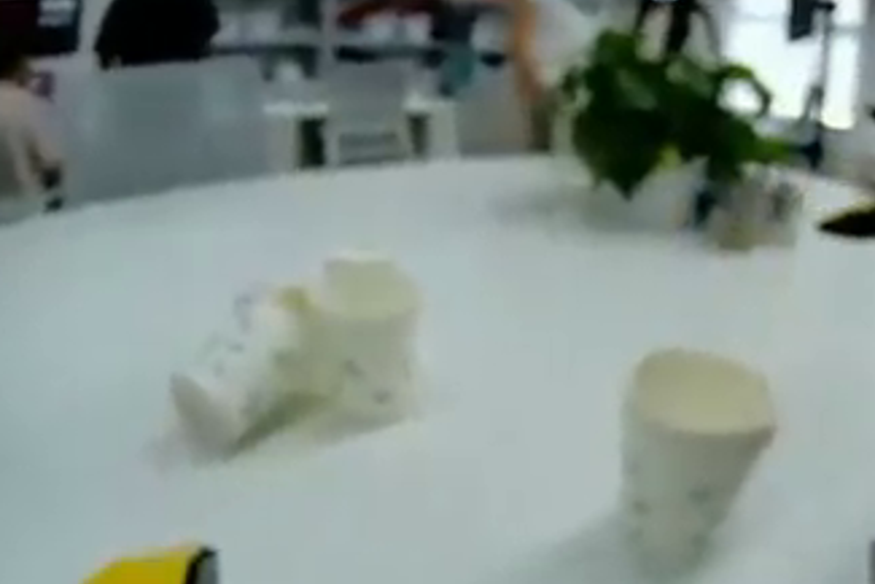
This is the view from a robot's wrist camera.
Prompt: To put a marker next to the paper cup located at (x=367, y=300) on the side farthest from the potted plant, should it go on the right or left of the paper cup in the photo?
Response: left

Prompt: If a horizontal line sweeps up the photo from its bottom edge, which would it touch first, the potted plant or the paper cup?
Response: the paper cup

Prompt: Left or right: which direction should I push the potted plant to close its gap with the photo's centre line?
Response: left

Prompt: Which of the potted plant or the paper cup could a straight wire from the camera reach using the shorter length?
Response: the paper cup

